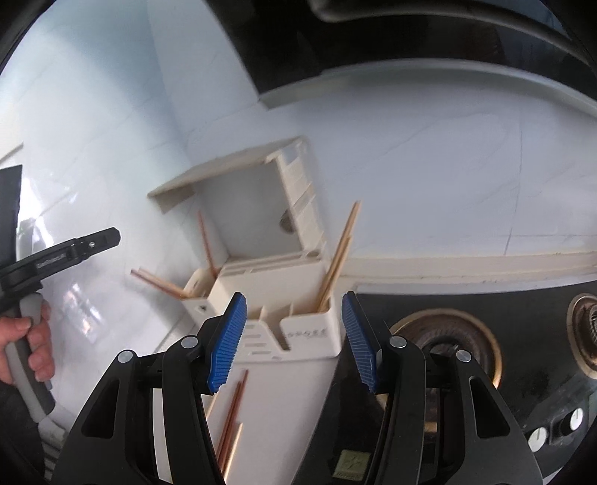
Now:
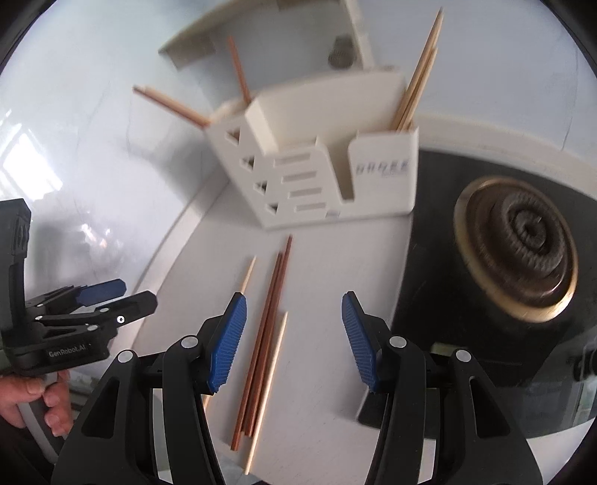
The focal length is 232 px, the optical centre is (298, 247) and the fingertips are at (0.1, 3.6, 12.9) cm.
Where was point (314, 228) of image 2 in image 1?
[264, 365]
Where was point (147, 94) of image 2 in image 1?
[140, 274]
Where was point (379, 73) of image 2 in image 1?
[305, 264]
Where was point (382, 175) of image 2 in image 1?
[307, 338]
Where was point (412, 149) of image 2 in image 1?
[329, 321]
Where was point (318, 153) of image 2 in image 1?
[259, 326]
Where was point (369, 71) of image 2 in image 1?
[300, 259]
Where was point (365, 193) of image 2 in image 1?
[298, 347]
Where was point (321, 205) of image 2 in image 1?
[268, 352]
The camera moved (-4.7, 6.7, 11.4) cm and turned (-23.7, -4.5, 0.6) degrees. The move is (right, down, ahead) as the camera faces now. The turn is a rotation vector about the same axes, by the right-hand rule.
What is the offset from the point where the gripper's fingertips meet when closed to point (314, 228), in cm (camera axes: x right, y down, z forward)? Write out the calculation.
Match in image 1: (264, 365)
Lens distortion: too large to triangulate
Depth by eye ≈ 30.2 cm
Right of the camera = (x - centre x) * depth / focal length = (314 - 298) * 30.2 / 232 = 2.1 cm
Down from the camera = (y - centre y) * depth / focal length = (228 - 247) * 30.2 / 232 = -2.5 cm
Offset = (right, down, depth) - fingertips = (2.1, -2.5, 30.2) - (0.1, 3.6, 12.9) = (2.0, -6.1, 17.3) cm
Is that point where the fingertips would close? no
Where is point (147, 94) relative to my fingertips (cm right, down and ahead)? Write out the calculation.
Match in image 1: (140, 274)
Lens distortion: too large to triangulate
Depth by eye ≈ 14.1 cm
Right of the camera ≈ -13.8 cm
Down from the camera ≈ -13.9 cm
Offset = (right, down, depth) - fingertips = (-13.8, -13.9, 14.1) - (0.1, 3.6, 12.9) = (-13.9, -17.5, 1.2) cm
Is that point where the fingertips would close? no
